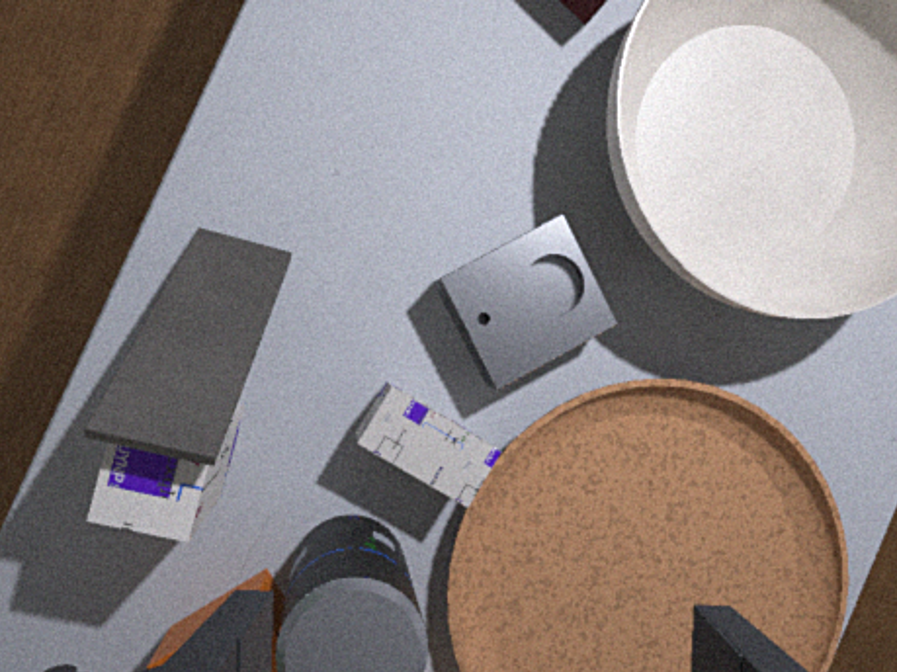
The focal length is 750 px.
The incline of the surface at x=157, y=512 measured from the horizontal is 0 degrees.
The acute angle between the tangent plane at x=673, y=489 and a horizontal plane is 0 degrees.
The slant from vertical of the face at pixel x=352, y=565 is 0 degrees.
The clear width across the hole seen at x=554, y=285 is 35 millimeters.
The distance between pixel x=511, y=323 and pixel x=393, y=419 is 84 millimeters.
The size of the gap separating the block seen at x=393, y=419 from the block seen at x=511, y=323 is 29 millimeters.
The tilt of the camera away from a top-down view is 8 degrees.
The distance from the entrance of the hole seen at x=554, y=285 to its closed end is 9 millimeters.
